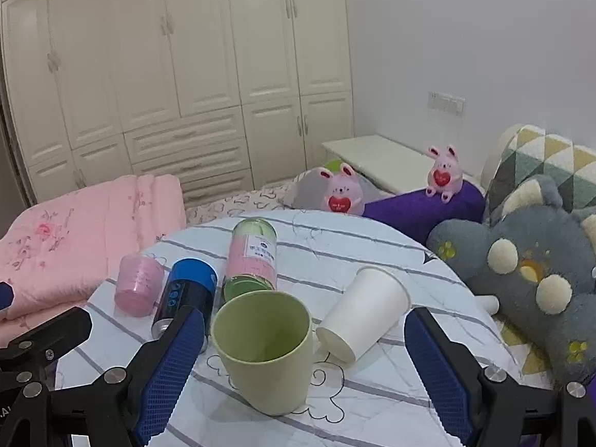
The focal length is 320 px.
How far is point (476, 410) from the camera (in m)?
0.06
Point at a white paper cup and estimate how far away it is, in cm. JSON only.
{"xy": [375, 300], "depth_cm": 30.4}
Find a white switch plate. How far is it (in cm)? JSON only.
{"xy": [437, 101], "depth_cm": 133.7}
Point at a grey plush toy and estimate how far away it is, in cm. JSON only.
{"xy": [545, 261], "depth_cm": 58.9}
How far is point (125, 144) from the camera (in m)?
1.76
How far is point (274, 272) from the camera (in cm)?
39.2
